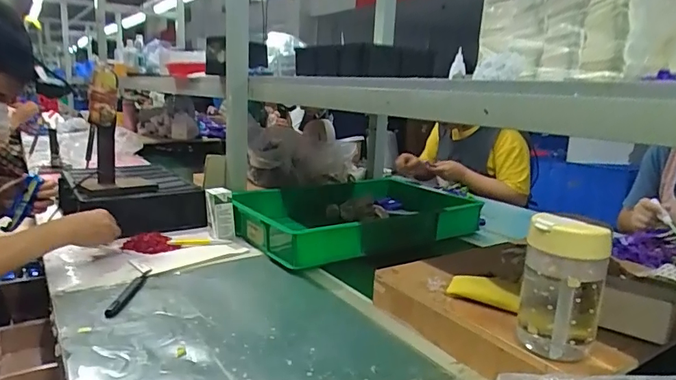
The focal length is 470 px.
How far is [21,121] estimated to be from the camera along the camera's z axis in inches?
83.45

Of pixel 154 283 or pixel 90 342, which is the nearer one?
pixel 90 342

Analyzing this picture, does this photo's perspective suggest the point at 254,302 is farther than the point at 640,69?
Yes

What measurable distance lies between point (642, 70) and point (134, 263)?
2.882 ft

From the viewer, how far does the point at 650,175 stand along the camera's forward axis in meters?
1.27

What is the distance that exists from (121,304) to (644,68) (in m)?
0.82

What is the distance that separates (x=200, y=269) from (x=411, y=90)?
1.694ft

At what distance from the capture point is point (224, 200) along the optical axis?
1.04 meters

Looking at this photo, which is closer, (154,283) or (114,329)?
(114,329)

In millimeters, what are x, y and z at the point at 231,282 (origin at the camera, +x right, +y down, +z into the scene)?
(-191, 166, 849)

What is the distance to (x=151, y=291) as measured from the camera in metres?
0.79

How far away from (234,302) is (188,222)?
434 mm

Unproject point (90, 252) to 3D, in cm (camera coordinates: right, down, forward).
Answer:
(-50.2, 12.6, 95.8)

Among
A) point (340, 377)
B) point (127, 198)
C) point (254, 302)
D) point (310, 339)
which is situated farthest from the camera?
point (127, 198)

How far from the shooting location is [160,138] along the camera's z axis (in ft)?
7.34

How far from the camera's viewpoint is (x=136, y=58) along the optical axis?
234.5 centimetres

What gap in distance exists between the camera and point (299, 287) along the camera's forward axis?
83.3 cm

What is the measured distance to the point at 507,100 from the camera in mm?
533

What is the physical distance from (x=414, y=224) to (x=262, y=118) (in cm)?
152.7

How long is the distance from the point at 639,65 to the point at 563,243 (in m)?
0.28

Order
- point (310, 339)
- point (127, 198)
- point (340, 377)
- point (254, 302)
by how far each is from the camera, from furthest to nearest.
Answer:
point (127, 198) → point (254, 302) → point (310, 339) → point (340, 377)

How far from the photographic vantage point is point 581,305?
50.5 cm

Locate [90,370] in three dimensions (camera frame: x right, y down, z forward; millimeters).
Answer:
(-301, 219, 576)
